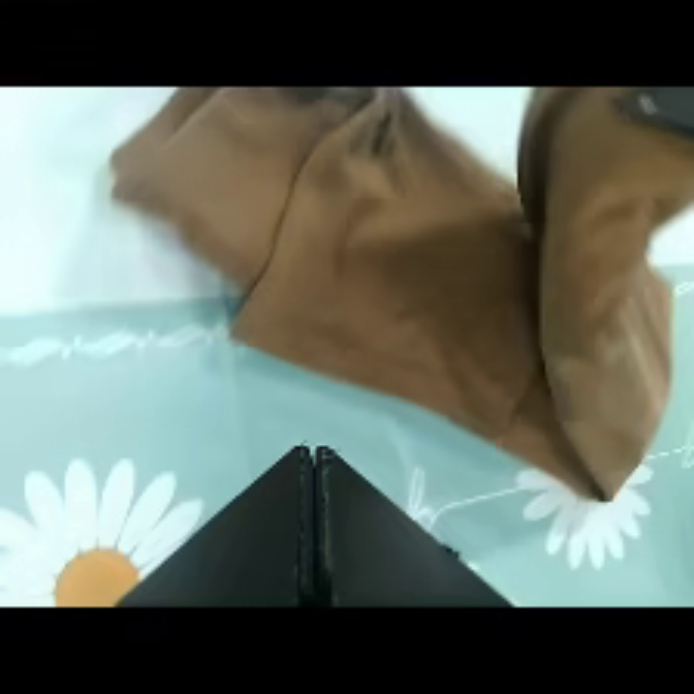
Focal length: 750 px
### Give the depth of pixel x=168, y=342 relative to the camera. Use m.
0.361

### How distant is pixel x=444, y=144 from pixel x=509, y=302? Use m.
0.104

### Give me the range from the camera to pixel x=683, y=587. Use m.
0.504

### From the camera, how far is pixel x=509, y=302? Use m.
0.456

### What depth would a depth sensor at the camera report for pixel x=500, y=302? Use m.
0.453

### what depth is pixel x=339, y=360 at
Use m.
0.402

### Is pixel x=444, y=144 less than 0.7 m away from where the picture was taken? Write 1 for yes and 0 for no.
1

